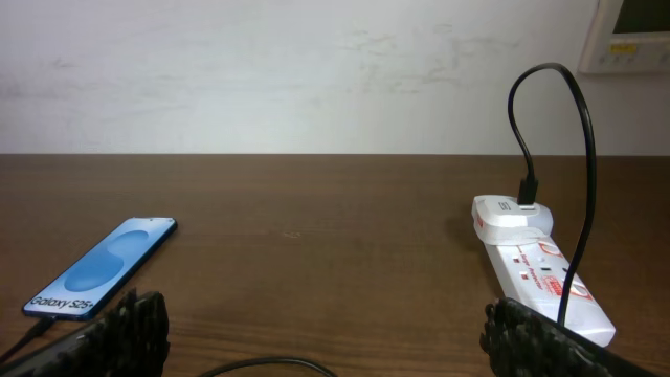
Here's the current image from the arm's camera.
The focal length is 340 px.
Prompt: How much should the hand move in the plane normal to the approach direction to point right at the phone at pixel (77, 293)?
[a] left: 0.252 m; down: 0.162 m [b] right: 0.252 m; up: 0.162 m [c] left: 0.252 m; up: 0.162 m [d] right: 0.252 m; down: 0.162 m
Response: a

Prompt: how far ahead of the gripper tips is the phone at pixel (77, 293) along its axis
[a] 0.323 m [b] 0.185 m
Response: b

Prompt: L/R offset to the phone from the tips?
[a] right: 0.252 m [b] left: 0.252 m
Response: b

